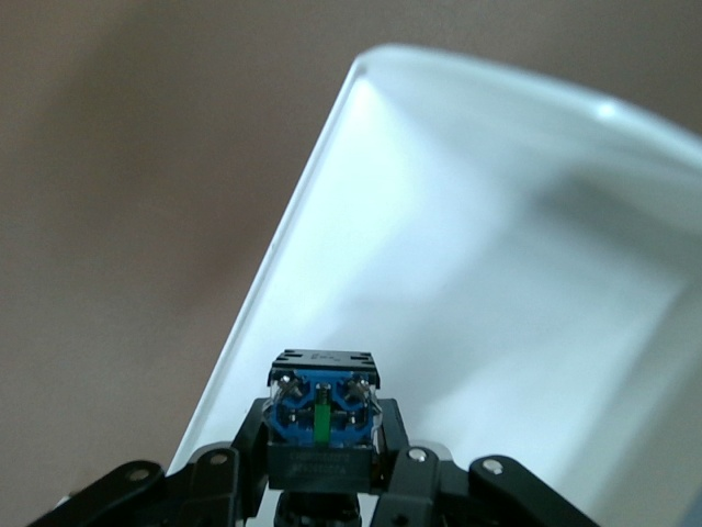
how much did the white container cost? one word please unknown
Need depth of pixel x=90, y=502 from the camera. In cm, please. 9.7 centimeters
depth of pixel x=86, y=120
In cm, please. 37.5 centimeters
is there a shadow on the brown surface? yes, there is
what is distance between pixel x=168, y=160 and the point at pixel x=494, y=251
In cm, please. 28.9 centimeters
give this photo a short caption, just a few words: robot gripper over a white container
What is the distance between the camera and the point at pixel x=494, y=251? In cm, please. 28.9 centimeters
